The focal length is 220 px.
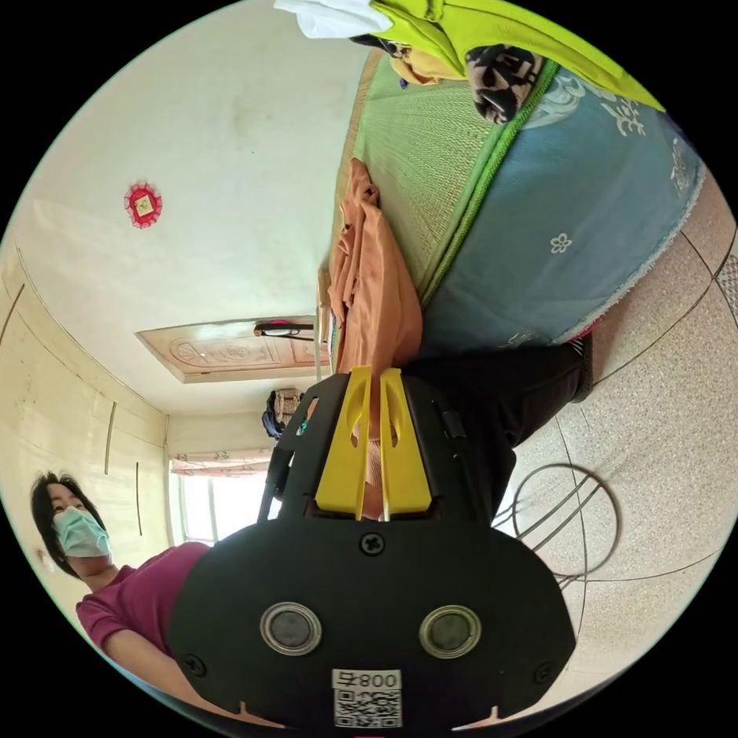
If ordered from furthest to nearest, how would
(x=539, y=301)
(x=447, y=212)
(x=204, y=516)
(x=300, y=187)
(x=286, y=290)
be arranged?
(x=204, y=516) → (x=286, y=290) → (x=300, y=187) → (x=539, y=301) → (x=447, y=212)

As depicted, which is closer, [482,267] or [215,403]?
[482,267]

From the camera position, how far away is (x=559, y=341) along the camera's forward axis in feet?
1.19

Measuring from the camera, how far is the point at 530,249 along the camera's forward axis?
16.2cm

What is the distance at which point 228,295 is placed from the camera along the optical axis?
140.1 centimetres

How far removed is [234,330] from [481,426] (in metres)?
2.08

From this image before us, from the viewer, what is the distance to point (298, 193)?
905mm

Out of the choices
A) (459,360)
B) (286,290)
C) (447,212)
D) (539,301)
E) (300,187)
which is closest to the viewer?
(447,212)

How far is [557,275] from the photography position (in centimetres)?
18.2

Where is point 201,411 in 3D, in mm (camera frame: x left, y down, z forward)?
(2892, 719, 3116)

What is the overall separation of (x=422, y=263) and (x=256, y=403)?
138.67 inches

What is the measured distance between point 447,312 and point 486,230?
117 mm

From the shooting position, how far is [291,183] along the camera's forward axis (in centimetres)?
84.3

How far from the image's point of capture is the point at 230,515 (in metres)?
2.87

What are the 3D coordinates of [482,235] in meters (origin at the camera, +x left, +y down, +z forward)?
(-0.107, -0.126, 0.170)

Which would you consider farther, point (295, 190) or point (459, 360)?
point (295, 190)

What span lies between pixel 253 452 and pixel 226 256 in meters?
3.00

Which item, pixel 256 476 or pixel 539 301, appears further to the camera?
pixel 256 476

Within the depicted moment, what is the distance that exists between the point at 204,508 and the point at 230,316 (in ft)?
11.87

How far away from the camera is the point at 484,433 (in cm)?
25.5

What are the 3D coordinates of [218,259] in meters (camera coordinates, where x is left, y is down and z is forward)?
(0.962, -0.702, 1.114)

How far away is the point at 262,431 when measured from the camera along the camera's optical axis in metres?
3.33

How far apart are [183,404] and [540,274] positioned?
411.1 centimetres
